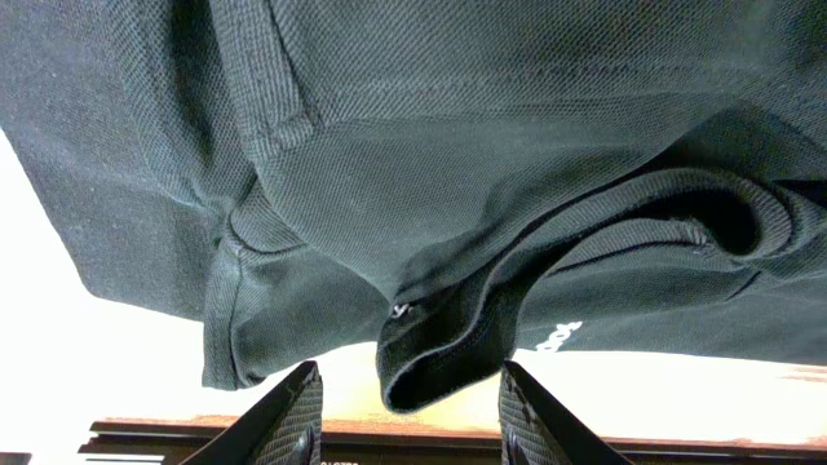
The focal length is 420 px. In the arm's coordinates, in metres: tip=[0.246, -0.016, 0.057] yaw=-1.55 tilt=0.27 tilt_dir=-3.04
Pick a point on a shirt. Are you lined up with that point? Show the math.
Shirt: pixel (452, 155)
Going straight down, the gripper lands at: (409, 246)
Gap right in the picture ~ 0.011 m
Gap up in the picture ~ 0.035 m
Picture right, in the arm's axes = (cos(yaw), sin(yaw)) = (cos(-1.55), sin(-1.55)) = (0.021, -1.000)
Picture up, in the arm's axes = (-sin(yaw), cos(yaw)) = (1.000, 0.021)
Move = gap right * picture right + gap up * picture up = 0.011 * (0.021, -1.000) + 0.035 * (1.000, 0.021) = (0.035, -0.010) m
Goal = tip + move = (0.246, -0.016) + (0.035, -0.010) = (0.281, -0.026) m
Distance to move = sqrt(0.035**2 + (-0.010)**2) = 0.036 m
Lined up (within 0.02 m)? 0.036 >= 0.02, so no
